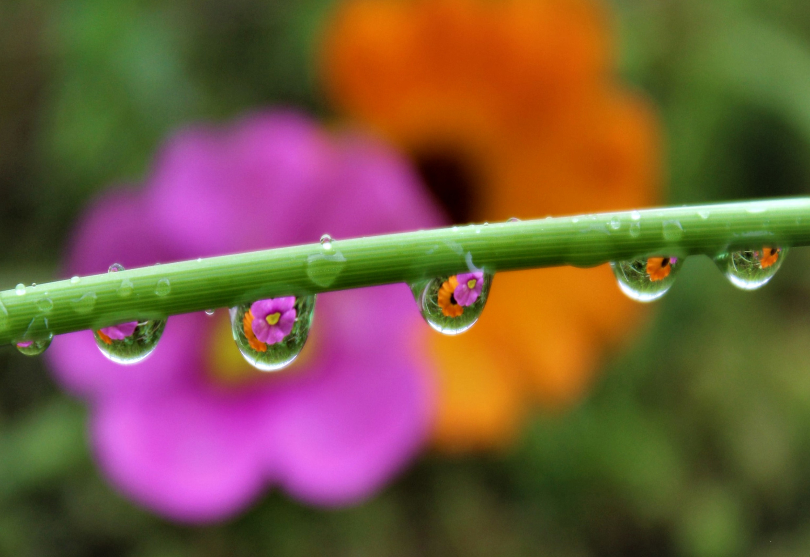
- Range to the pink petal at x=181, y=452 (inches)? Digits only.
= 4.6
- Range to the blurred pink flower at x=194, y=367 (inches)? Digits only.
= 4.8
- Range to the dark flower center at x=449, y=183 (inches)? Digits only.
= 5.4
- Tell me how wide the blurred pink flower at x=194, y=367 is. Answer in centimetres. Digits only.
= 4.0
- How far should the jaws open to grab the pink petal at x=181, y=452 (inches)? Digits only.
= 0.7
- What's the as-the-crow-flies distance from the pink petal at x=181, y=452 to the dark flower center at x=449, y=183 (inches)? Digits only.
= 1.7
